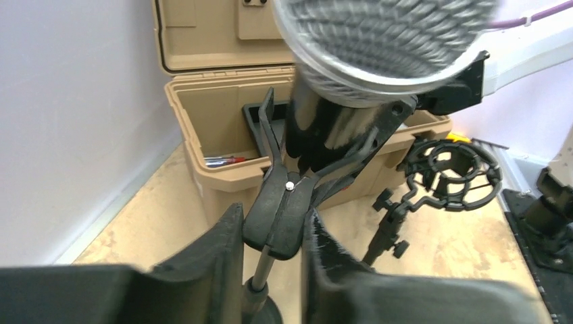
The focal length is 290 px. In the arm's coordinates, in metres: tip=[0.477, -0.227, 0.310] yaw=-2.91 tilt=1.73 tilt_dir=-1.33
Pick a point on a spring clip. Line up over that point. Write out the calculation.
Spring clip: pixel (277, 209)
Going straight down, the gripper lands at: (275, 212)
Gap right in the image ≈ 0.001 m
Gap up in the image ≈ -0.006 m
Image right, in the arm's axes = (cos(yaw), sin(yaw)) = (cos(-2.91), sin(-2.91)) = (-0.973, -0.230)
Image up, in the arm's axes = (-sin(yaw), cos(yaw)) = (0.230, -0.973)
Move = gap right × image right + gap up × image up = 0.001 × (-0.973, -0.230) + (-0.006) × (0.230, -0.973) = (-0.002, 0.006) m
Target = tip + move = (0.477, -0.227) + (-0.002, 0.006) = (0.475, -0.221) m
Length of the move = √((-0.002)² + 0.006²) = 0.006 m
Lined up before moving (within 0.02 m)? 0.006 < 0.02, so yes
